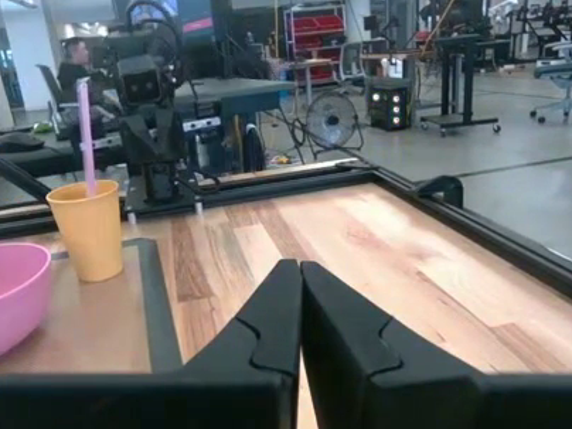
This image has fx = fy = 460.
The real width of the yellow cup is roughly 2.5 inches.
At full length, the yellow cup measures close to 4.6 inches.
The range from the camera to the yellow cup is 19.7 inches.
